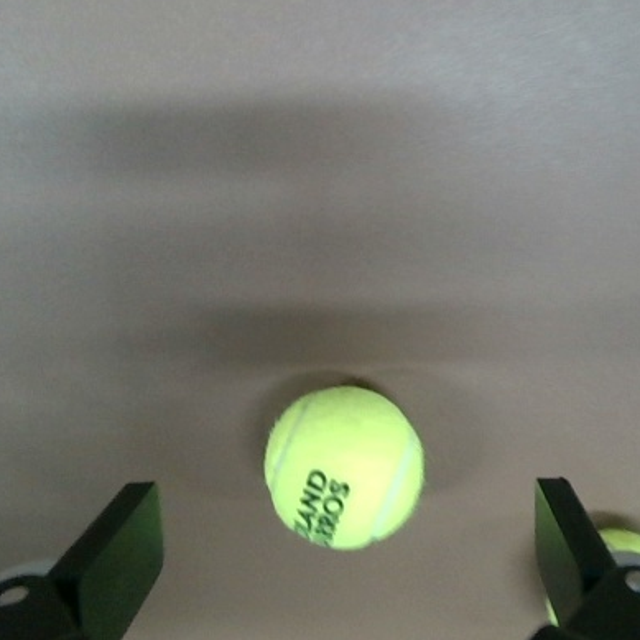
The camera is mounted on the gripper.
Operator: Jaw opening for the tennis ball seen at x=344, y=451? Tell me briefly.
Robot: About 6.6 centimeters.
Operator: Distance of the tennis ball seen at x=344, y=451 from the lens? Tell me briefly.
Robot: Depth: 25.5 centimeters.
